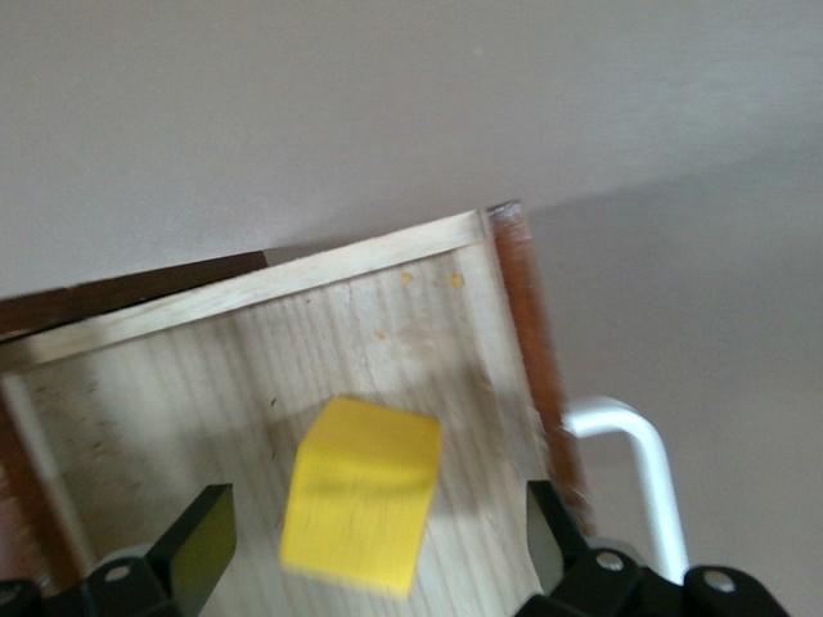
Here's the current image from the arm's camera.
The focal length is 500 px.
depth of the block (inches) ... 5.8
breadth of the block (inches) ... 1.7
